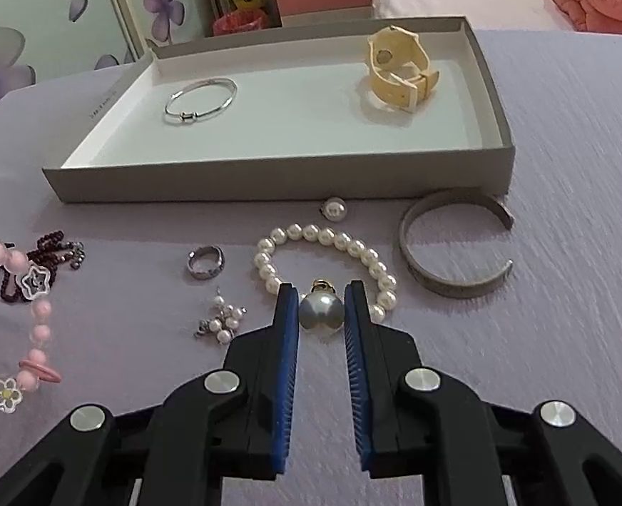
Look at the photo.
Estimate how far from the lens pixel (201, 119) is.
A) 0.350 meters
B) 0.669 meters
A)
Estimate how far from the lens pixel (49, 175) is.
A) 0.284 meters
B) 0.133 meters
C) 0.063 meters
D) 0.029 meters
A)
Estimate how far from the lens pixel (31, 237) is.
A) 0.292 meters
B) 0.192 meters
A)
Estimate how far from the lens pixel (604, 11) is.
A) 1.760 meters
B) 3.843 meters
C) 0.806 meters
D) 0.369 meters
C)
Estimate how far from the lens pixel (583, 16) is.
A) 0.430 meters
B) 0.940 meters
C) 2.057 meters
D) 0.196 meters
B)
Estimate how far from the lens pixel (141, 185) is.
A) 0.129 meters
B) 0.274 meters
B)
